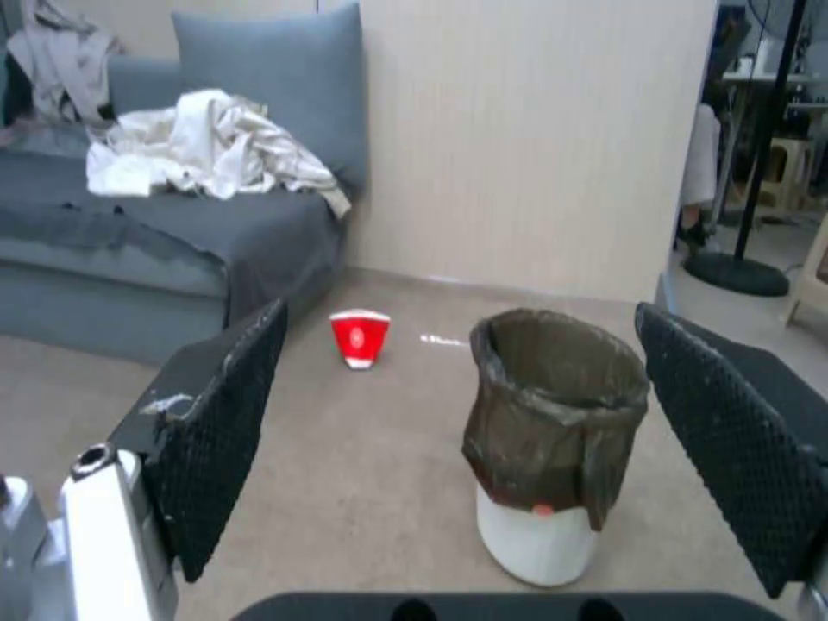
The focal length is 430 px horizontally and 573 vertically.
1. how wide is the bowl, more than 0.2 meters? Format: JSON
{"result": false}
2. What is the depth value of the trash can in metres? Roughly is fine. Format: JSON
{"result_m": 0.54}
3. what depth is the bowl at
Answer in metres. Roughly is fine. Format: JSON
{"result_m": 1.05}
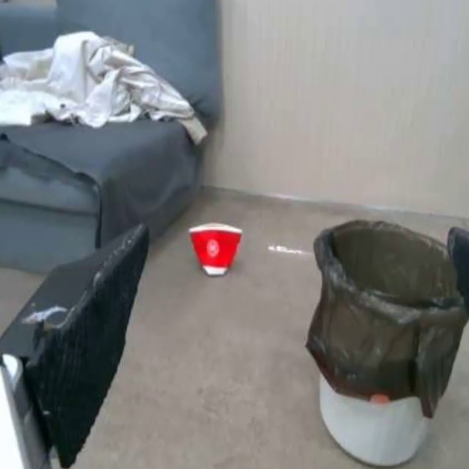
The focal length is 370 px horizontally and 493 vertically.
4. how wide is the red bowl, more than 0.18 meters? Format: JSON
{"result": false}
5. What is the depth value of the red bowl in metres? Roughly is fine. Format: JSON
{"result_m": 1.03}
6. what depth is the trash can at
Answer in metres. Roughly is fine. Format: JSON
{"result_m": 0.52}
